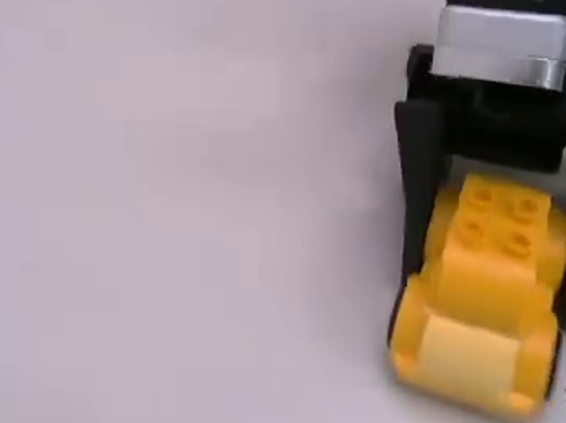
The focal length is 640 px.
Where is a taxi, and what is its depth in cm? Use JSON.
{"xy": [482, 302], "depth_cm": 23.0}
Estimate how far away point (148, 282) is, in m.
0.299
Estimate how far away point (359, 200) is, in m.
0.322
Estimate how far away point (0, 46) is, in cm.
45.4
